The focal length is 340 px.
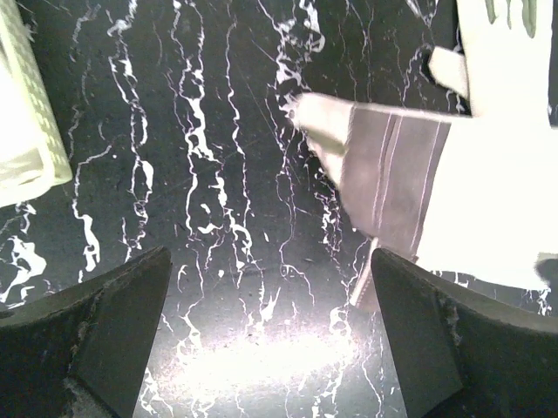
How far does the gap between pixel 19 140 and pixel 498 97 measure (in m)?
0.516

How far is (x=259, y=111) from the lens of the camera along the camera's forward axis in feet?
1.164

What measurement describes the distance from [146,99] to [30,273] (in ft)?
0.626

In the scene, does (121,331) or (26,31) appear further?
(26,31)

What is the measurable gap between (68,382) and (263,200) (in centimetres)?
28.9

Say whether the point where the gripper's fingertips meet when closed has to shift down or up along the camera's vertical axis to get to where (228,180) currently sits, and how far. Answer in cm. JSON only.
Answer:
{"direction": "up", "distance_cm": 5.1}

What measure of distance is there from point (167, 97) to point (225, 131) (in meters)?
0.064

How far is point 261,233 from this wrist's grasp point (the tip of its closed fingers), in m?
0.210

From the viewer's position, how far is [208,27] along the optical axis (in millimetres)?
339

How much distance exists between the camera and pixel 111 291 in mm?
95

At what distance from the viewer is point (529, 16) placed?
426 millimetres

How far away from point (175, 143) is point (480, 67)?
0.373m

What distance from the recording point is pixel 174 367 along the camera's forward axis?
0.340 meters

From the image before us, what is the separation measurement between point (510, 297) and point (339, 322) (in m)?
0.250

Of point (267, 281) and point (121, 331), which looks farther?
point (267, 281)

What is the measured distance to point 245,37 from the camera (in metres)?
0.348

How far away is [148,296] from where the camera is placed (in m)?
0.123

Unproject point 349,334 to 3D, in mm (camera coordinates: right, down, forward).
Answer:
(88, 140, 390)

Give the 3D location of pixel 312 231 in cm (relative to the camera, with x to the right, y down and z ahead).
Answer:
(4.4, 2.1, 37.4)

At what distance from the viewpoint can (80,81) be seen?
12.22 inches

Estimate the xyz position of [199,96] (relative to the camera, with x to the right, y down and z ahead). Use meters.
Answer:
(-0.073, -0.115, 0.338)

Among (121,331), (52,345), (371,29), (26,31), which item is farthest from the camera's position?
(371,29)

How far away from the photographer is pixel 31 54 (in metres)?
0.290

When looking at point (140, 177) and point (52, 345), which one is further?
point (140, 177)

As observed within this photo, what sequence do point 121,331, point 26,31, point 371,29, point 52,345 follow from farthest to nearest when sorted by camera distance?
point 371,29 > point 26,31 > point 121,331 > point 52,345

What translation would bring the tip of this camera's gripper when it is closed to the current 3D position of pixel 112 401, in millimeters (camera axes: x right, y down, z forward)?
(-45, 35, -53)

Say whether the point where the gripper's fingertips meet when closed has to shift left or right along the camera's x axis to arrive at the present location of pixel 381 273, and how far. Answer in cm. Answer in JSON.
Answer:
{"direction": "right", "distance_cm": 4.4}
